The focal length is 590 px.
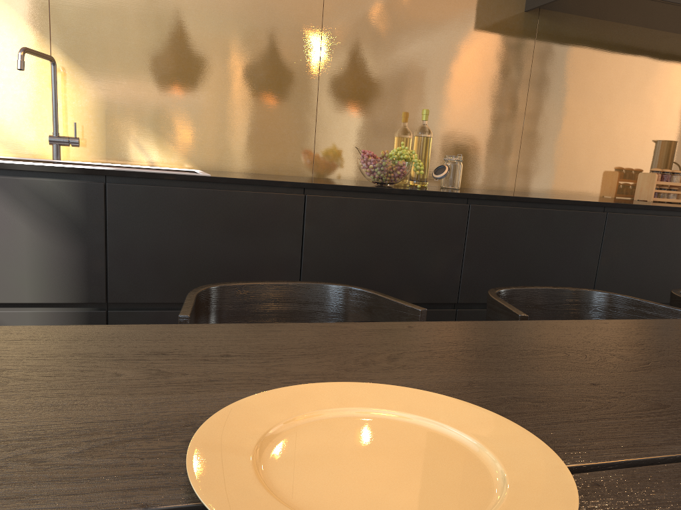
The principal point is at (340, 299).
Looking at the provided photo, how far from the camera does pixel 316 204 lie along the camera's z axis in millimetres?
2003

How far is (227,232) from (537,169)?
5.97 ft

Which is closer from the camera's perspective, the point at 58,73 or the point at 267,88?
the point at 58,73

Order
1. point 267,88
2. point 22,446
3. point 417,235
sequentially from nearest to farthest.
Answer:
1. point 22,446
2. point 417,235
3. point 267,88

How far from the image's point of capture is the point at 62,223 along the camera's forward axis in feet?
5.84

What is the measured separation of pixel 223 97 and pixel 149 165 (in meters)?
0.42

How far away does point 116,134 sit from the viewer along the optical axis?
2.40m

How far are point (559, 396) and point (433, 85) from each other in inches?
89.8

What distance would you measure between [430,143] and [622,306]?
1.35 meters

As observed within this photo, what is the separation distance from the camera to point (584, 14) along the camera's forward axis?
287 cm

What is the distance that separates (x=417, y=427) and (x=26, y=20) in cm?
235

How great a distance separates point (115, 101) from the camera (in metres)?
2.38

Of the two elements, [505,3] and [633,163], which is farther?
[633,163]

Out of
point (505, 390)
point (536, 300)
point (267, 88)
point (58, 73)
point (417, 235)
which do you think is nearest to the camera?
point (505, 390)

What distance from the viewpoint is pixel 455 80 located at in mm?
2785

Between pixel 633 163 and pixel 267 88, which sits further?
pixel 633 163

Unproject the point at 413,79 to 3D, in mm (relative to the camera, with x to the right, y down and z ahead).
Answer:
(337, -1019, 2722)

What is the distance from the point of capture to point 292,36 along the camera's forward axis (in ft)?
8.27

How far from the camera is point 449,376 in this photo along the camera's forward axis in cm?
83

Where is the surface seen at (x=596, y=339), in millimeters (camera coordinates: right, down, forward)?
(471, 75, 1083)

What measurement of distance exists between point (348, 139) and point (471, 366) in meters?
2.01

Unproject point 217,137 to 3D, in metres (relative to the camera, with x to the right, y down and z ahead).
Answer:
(-0.53, -0.69, 2.53)

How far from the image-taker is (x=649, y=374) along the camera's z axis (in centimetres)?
90
